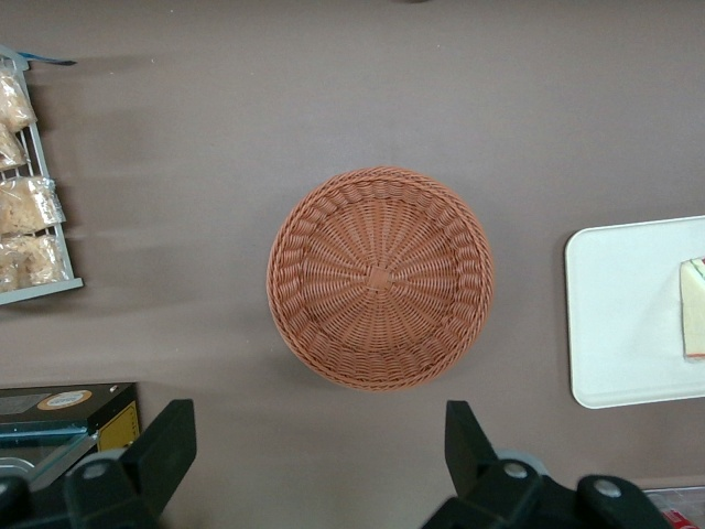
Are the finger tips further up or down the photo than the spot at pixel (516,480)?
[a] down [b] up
[b]
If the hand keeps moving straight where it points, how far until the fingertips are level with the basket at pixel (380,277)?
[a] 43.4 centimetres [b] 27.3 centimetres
[a]
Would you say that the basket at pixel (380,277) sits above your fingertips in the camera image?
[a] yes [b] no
[a]
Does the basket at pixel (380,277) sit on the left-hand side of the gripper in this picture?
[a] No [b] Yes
[a]
